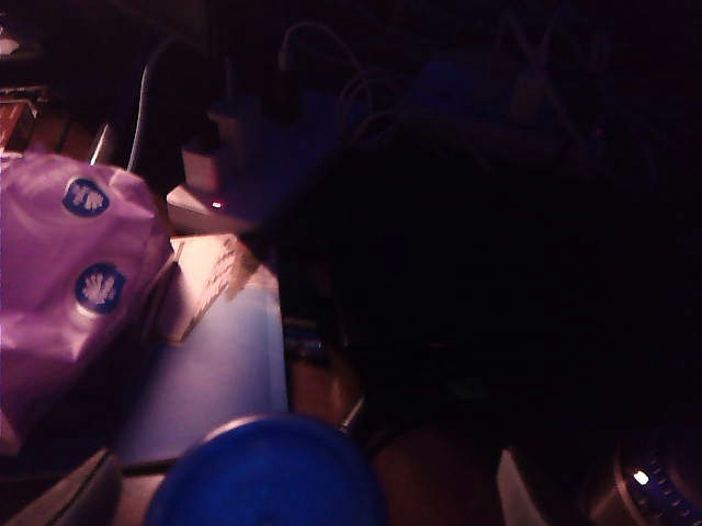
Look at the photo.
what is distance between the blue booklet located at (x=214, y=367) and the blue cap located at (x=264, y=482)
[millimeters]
~190 mm

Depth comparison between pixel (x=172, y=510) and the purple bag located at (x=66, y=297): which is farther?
the purple bag located at (x=66, y=297)

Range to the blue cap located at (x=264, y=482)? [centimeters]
~9.0 cm

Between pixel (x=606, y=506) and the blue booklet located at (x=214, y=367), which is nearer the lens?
pixel (x=606, y=506)

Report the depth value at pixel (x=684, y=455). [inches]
~7.3 in

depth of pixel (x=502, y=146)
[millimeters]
~480 mm

